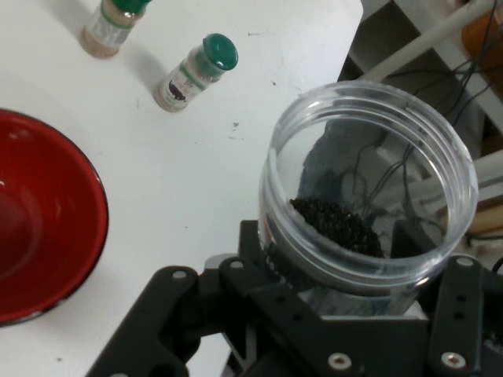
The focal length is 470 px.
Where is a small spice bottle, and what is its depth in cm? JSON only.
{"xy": [215, 56], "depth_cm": 43.3}
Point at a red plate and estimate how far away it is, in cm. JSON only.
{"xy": [53, 199], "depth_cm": 38.2}
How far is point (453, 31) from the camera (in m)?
1.124
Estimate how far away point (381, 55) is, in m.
1.442
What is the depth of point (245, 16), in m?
0.628
